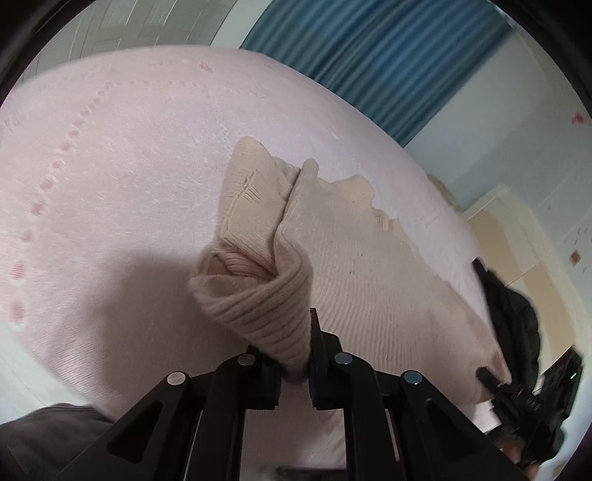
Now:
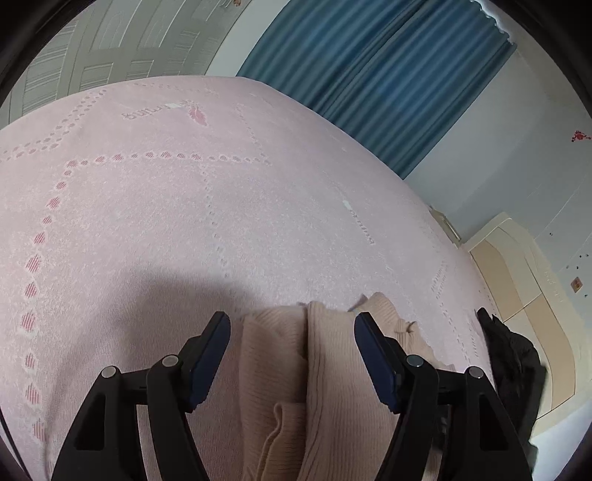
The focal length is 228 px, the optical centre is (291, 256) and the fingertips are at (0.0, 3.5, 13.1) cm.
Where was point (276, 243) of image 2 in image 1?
[269, 137]
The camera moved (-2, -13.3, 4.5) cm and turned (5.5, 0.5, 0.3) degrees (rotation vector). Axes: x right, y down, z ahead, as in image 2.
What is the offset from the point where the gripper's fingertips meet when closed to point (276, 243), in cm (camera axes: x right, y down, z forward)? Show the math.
Same point in image 1: (269, 137)
Lens distortion: too large to triangulate
Estimated depth: about 27.4 cm
Right of the camera = (x - centre x) * depth / focal length = (276 - 291) * 27.4 / 228 = -1.8 cm
Down from the camera = (y - centre y) * depth / focal length = (243 - 256) * 27.4 / 228 = -1.6 cm
From the fingertips = (right, down, depth) - fingertips = (-1.8, -1.6, 27.4) - (0.0, 3.5, 13.1) = (-1.8, -5.1, 14.3) cm
Between the fingers? no
